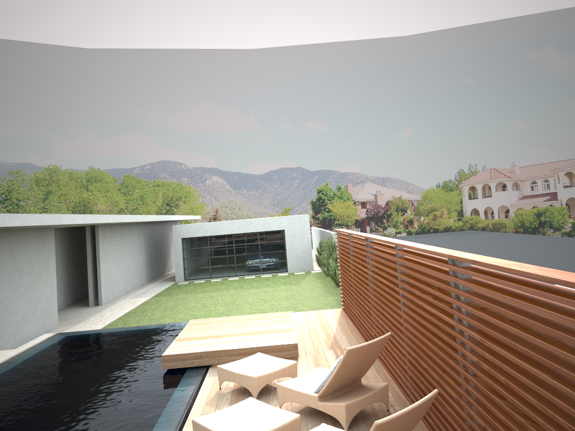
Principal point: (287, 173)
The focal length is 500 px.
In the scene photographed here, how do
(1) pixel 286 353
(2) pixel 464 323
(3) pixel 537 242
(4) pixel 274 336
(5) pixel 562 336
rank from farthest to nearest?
(3) pixel 537 242 → (4) pixel 274 336 → (1) pixel 286 353 → (2) pixel 464 323 → (5) pixel 562 336

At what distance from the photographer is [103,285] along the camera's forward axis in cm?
1863

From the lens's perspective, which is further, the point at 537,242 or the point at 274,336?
the point at 537,242

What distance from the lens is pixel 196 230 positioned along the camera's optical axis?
2457 centimetres

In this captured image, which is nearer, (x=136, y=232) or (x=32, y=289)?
(x=32, y=289)

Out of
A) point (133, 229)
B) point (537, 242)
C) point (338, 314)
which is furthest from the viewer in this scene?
point (537, 242)

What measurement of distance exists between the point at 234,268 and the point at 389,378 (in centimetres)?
1893

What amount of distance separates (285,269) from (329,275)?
16.6 feet

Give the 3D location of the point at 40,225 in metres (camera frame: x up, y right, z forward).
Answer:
(-1.13, -5.40, 10.87)

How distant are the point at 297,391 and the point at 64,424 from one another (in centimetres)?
270

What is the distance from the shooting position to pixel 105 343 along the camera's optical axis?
9.40m

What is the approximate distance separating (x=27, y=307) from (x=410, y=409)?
40.9 ft

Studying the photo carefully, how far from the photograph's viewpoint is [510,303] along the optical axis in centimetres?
305

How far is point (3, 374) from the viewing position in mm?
7837

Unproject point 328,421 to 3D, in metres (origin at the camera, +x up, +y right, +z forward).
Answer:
(-2.54, 0.42, 5.09)

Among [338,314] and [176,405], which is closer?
[176,405]

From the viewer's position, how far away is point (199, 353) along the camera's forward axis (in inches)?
287

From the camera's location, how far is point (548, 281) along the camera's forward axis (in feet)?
7.86

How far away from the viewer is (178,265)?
24.4 meters

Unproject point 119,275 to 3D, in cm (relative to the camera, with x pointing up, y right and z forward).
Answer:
(-424, -696, 2060)

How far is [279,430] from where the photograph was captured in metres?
4.40

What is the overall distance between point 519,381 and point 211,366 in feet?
17.5

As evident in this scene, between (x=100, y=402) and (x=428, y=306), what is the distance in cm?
435
